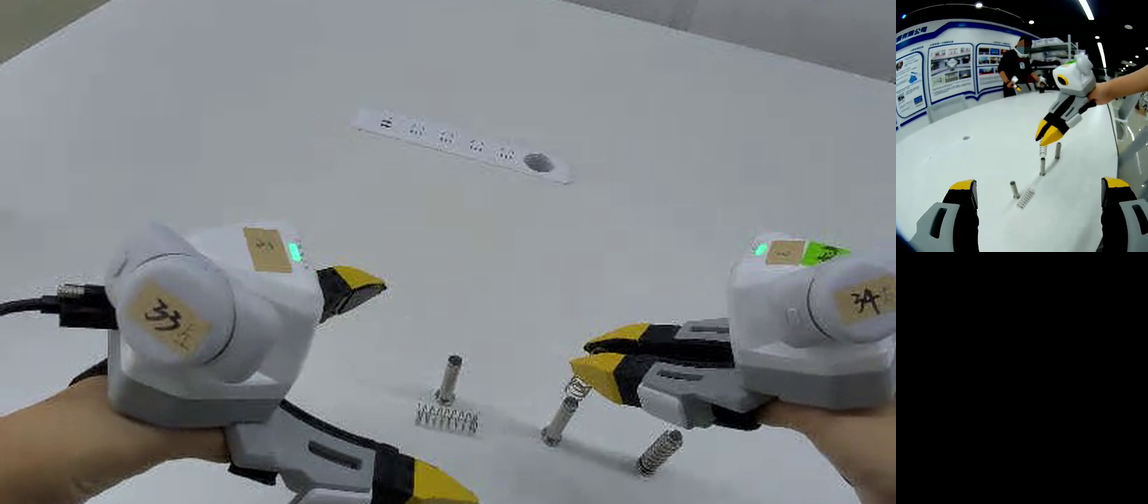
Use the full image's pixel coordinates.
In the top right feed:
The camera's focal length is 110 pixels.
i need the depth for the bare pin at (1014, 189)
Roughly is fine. 201 mm
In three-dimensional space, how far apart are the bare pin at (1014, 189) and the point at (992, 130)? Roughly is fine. 378 mm
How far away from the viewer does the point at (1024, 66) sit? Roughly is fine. 1424 mm
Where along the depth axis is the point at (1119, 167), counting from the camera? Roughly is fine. 247 mm
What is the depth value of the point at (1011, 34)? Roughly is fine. 2170 mm
